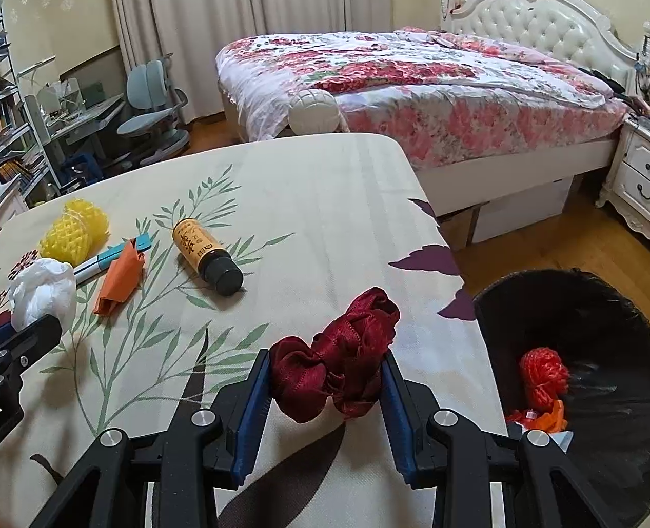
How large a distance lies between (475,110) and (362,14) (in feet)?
8.598

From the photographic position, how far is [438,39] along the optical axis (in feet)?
5.027

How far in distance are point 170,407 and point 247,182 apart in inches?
8.37

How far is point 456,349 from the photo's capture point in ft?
0.500

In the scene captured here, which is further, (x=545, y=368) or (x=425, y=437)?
(x=545, y=368)

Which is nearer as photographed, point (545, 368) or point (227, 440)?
point (227, 440)

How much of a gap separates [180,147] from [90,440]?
2402 millimetres

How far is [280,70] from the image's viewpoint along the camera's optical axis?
0.707 m

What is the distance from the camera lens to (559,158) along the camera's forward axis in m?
0.920

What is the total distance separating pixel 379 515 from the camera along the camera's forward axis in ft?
0.321

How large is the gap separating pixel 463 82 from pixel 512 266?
0.694 metres

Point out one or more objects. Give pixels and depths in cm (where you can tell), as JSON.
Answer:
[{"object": "bunched dark red fabric scrunchie", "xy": [341, 355], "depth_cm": 11.1}, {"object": "black round trash bin", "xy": [633, 340]}, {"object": "folded orange paper", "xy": [119, 283], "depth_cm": 18.1}]

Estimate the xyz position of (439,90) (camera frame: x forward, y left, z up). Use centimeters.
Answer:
(61.9, -26.1, 40.2)

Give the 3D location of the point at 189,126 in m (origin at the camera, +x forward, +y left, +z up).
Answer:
(2.515, 1.228, 1.265)

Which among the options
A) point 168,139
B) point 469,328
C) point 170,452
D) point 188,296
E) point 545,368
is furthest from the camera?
point 168,139

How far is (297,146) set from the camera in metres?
0.339

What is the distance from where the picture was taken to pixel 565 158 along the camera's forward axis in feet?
3.053

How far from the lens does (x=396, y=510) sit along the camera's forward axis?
99 millimetres
